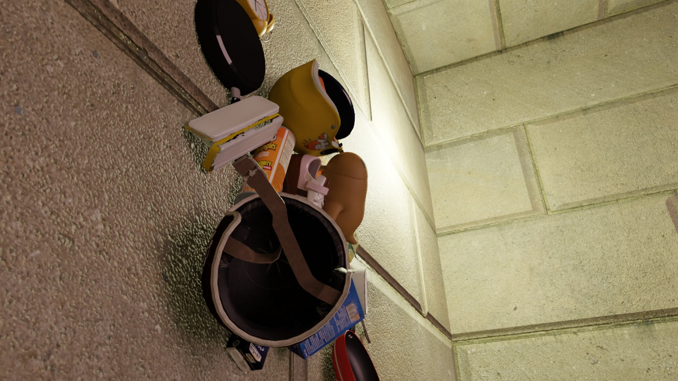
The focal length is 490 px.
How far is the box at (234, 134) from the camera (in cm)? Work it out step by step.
Endpoints: (200, 138), (278, 106)
True span ≈ 15.2 cm
Span in pixels = sqrt((278 - 200)^2 + (138 - 106)^2) = 84 px
Depth = focal length * true span / span in pixels = 490 * 15.2 / 84 = 88.7 cm
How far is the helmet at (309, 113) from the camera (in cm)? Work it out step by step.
Endpoints: (289, 71), (324, 155)
True span ≈ 21.0 cm
Span in pixels = sqrt((324 - 289)^2 + (155 - 71)^2) = 91 px
Depth = focal length * true span / span in pixels = 490 * 21.0 / 91 = 113.1 cm
